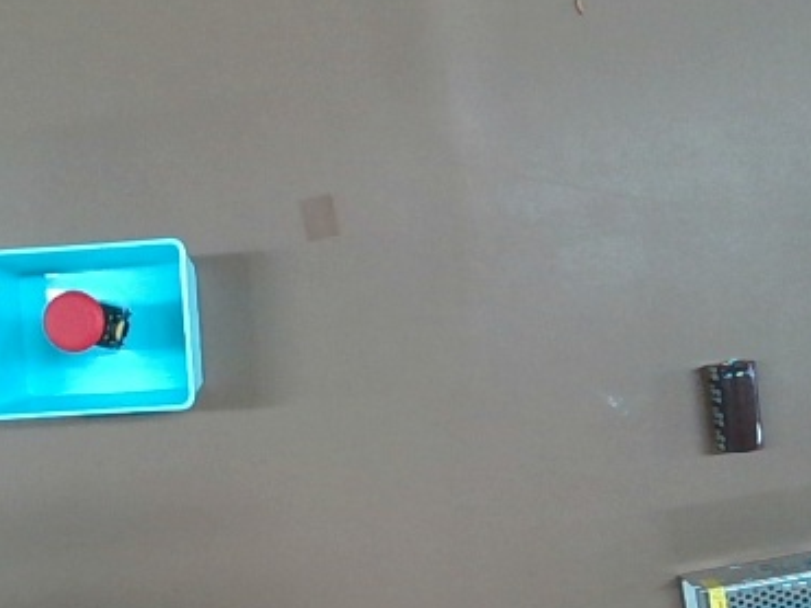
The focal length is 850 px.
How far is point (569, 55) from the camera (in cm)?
58.4
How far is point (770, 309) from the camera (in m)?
0.589
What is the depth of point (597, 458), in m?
0.600
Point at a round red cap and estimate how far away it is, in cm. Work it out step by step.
Position in the image: (75, 320)
Edges: (74, 291), (74, 351)
Size in the image = 351 - 291 = 60 px
Real size ≈ 3.7 cm
Distance from the camera = focal length × real size / size in the image = 850 × 3.7 / 60 = 52.4 cm
